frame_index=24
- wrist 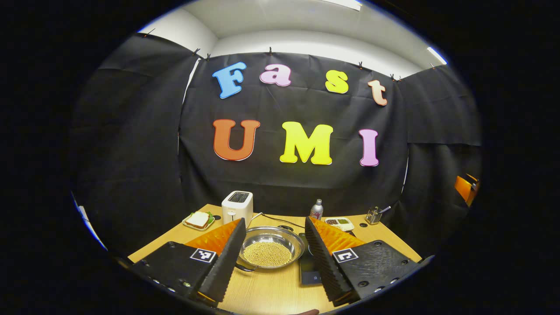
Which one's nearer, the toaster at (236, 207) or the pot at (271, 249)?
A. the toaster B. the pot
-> B
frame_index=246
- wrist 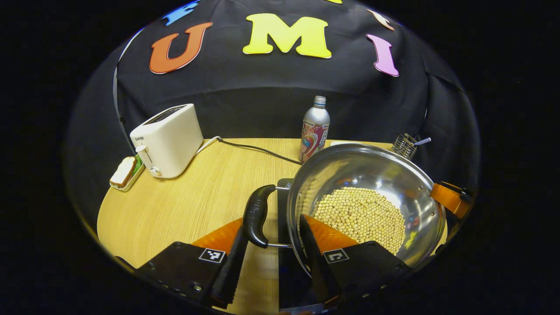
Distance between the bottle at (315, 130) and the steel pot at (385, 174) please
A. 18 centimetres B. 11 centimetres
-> A
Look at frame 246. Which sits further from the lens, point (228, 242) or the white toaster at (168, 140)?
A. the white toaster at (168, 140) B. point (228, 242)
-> A
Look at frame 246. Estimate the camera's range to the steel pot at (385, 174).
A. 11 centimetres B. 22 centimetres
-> B
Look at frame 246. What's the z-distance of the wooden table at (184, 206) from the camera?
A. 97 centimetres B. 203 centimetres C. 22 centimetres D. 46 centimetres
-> C
